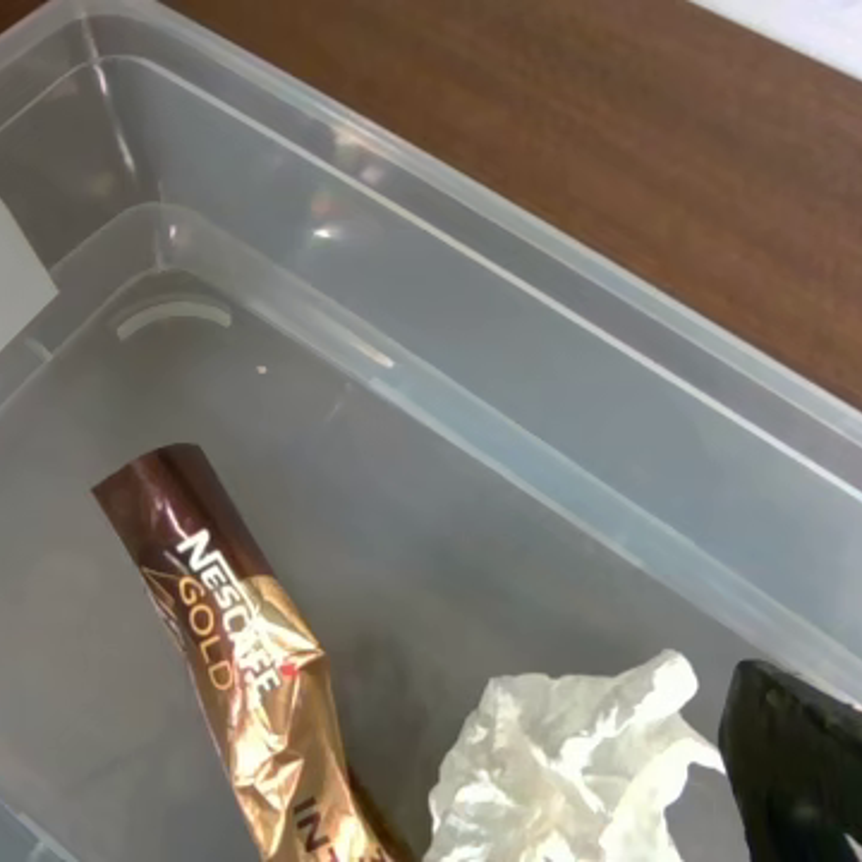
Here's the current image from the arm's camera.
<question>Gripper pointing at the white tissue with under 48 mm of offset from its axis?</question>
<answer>no</answer>
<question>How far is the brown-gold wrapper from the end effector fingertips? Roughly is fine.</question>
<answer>117 mm</answer>
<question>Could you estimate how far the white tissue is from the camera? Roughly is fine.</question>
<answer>177 mm</answer>
